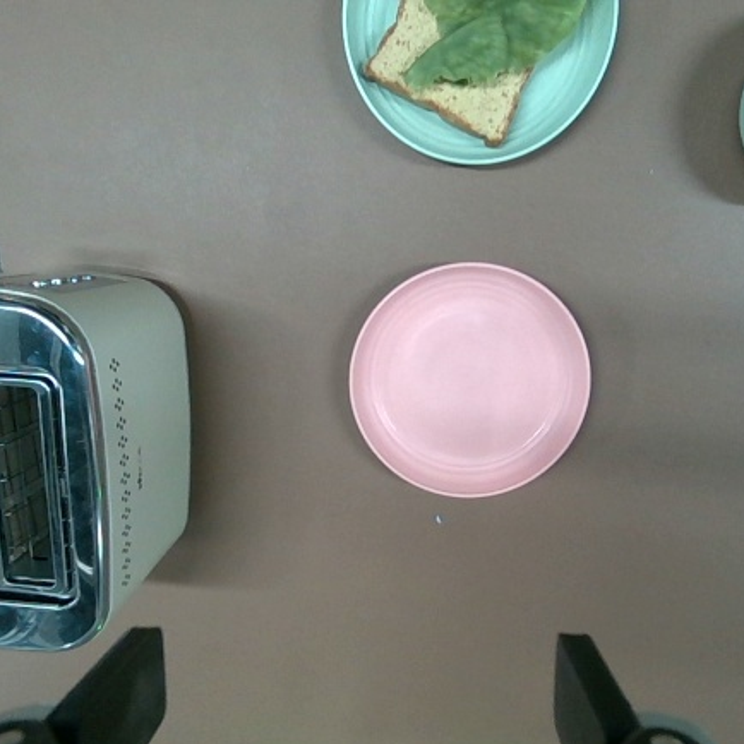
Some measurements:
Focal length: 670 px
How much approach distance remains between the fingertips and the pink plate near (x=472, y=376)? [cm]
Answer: ~41.1 cm.
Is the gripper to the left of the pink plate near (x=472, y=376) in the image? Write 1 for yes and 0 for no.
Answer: 1
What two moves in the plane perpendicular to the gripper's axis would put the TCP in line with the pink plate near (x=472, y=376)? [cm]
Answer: Right by 6.8 cm, up by 6.3 cm.
